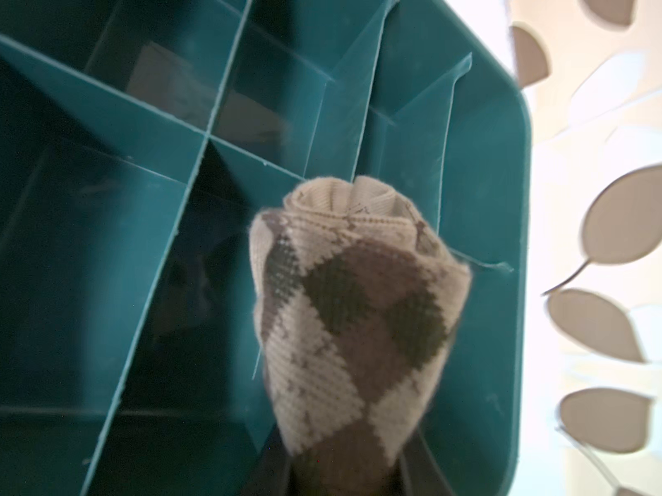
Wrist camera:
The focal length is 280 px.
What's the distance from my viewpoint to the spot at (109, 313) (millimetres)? It's 140 millimetres away.
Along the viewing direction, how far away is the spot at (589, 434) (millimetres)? Around 334 millimetres.
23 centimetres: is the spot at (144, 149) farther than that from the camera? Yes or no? no
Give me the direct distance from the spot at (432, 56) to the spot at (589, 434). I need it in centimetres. My estimate is 45 centimetres.
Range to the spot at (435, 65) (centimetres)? Close to 19 centimetres.
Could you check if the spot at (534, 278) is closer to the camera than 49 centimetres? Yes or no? yes
